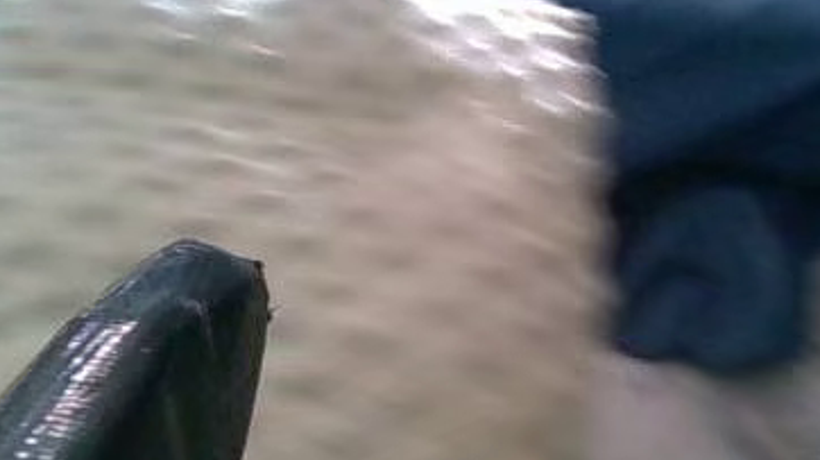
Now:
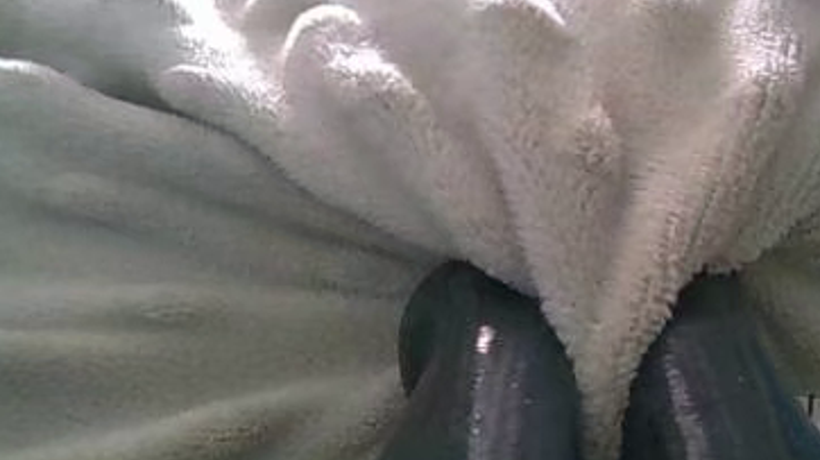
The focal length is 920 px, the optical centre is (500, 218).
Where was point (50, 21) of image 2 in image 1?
out of view
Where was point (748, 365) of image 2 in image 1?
on the gripper
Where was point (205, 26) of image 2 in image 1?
out of view
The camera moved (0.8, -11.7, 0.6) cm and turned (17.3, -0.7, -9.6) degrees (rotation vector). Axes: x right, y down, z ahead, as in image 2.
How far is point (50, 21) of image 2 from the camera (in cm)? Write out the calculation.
Match in image 1: out of view, so can't triangulate
Depth by eye ≈ 11.9 cm
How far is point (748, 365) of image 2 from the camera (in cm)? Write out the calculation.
Match in image 1: it moves with the camera, so can't triangulate
Depth by eye ≈ 6.8 cm
